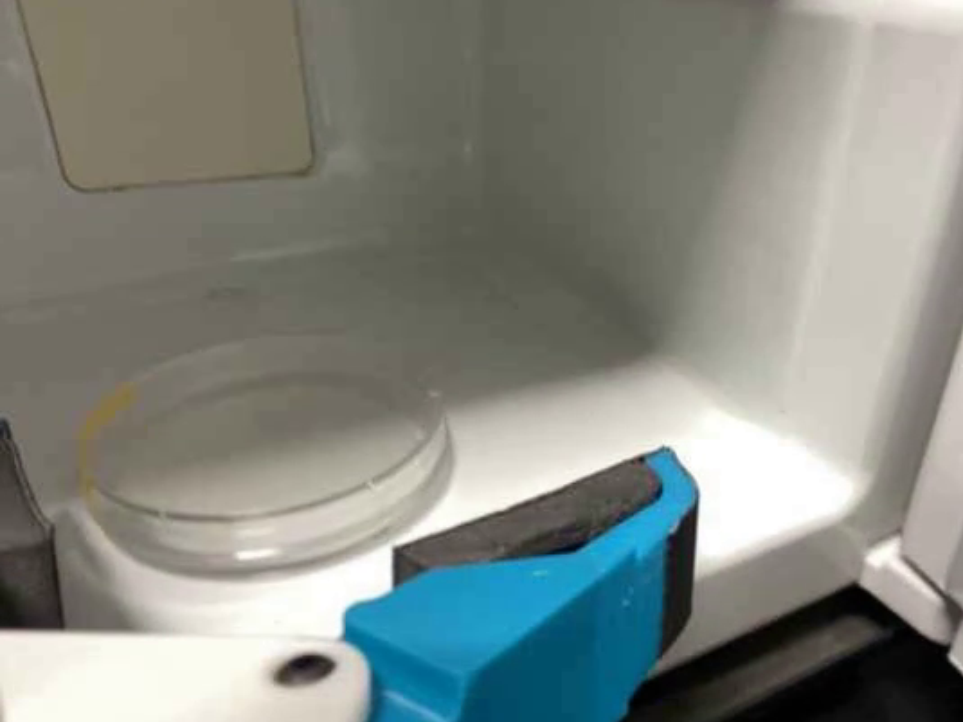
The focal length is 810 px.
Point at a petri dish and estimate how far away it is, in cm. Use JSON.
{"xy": [270, 452], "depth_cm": 25.2}
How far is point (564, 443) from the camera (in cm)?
26.8
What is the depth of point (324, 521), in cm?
21.1
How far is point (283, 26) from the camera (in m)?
0.358
